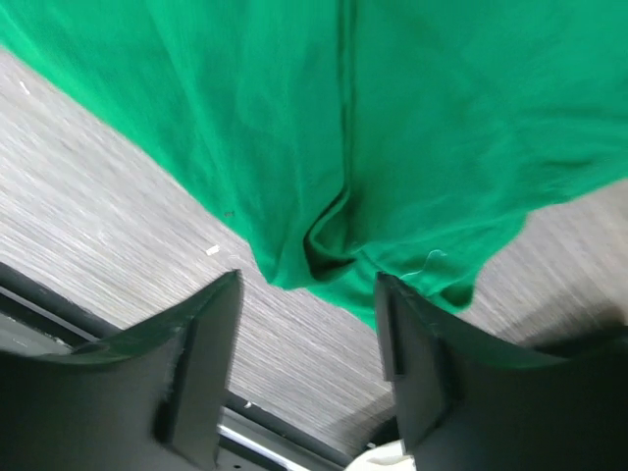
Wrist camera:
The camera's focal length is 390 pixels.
farther target (the spot at <201, 424>, the spot at <609, 125>) ... spot at <609, 125>
the green cloth located at <392, 129> to the spot at <410, 300> straight line (metres) ... 0.074
the spot at <312, 160> camera distance (metres) ... 0.164
